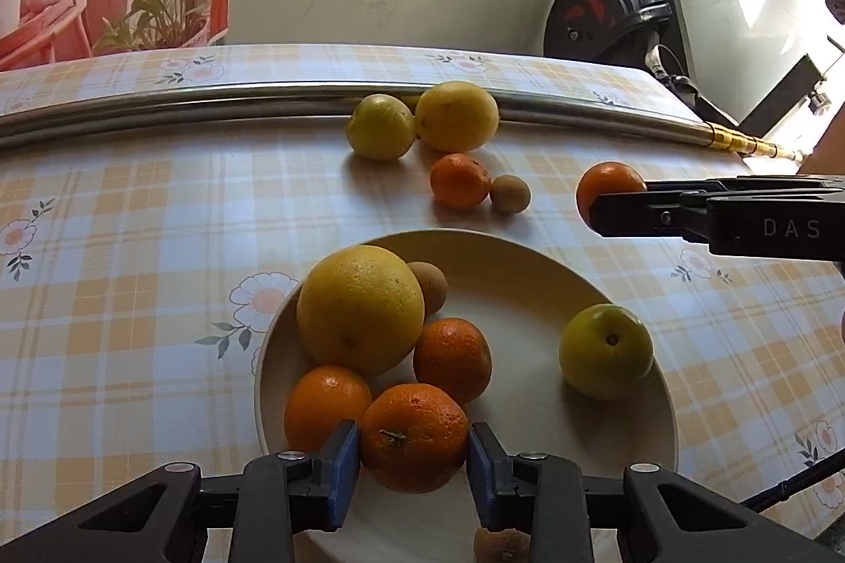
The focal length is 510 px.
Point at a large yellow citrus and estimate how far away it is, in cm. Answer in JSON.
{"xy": [360, 301], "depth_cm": 19.5}
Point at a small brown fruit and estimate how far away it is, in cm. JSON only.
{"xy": [509, 193], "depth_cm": 32.2}
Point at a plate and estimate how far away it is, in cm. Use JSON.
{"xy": [509, 289], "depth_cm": 27.8}
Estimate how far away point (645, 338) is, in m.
0.225
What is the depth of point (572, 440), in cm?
23.1
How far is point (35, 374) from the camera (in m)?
0.198
